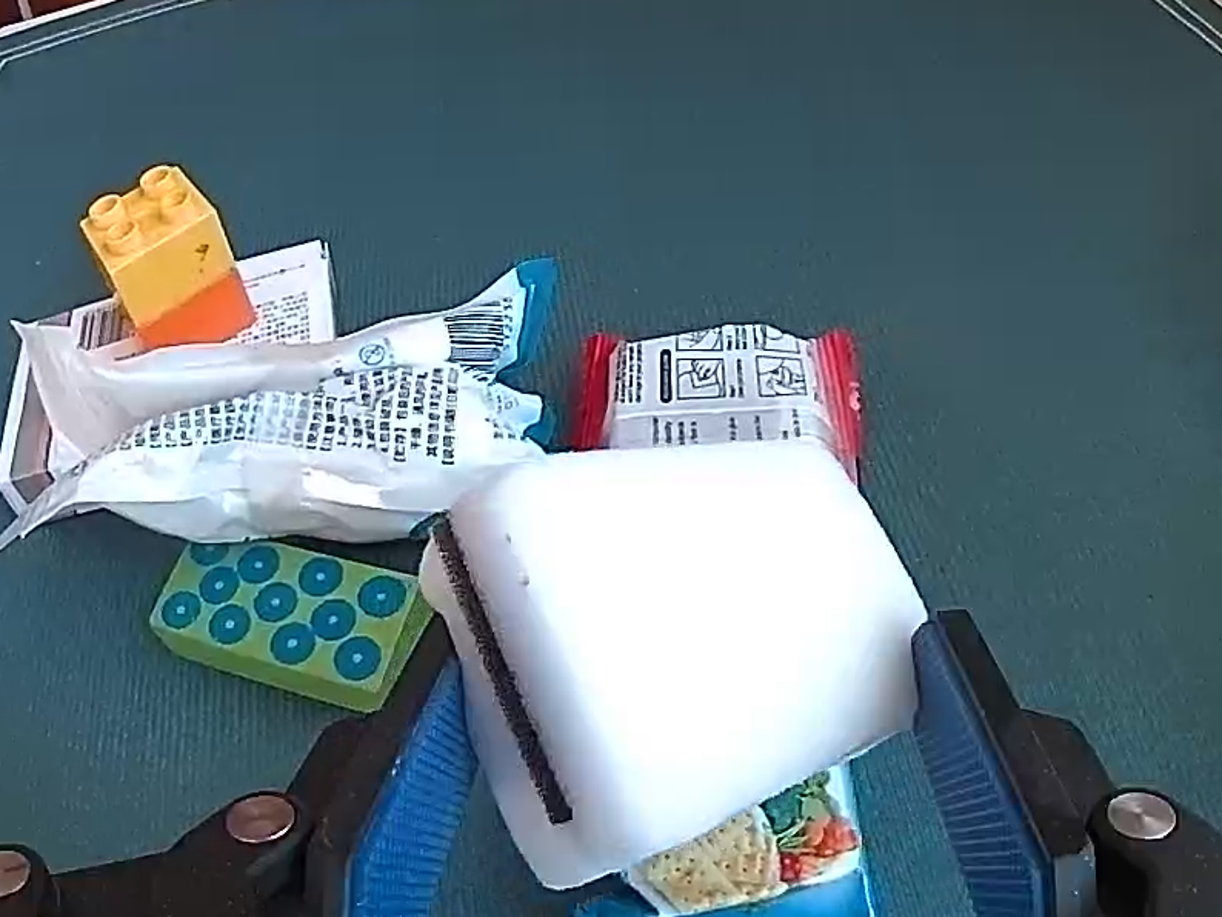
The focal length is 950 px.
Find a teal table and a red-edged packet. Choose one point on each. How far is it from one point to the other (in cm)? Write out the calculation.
Teal table: pixel (858, 105), depth ≈ 35.0 cm
Red-edged packet: pixel (722, 390), depth ≈ 21.4 cm
Offset across the image ≈ 12.1 cm
Depth offset = 35.0 - 21.4 = 13.6 cm
Total distance = √(offset across the image² + depth offset²) = √(12.1² + 13.6²) = 18.2 cm
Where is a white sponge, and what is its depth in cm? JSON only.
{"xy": [688, 628], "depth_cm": 10.3}
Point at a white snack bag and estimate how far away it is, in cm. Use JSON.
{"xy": [288, 436], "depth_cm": 18.2}
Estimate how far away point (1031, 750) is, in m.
0.088
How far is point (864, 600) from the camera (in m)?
0.115
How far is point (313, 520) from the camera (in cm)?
18.8
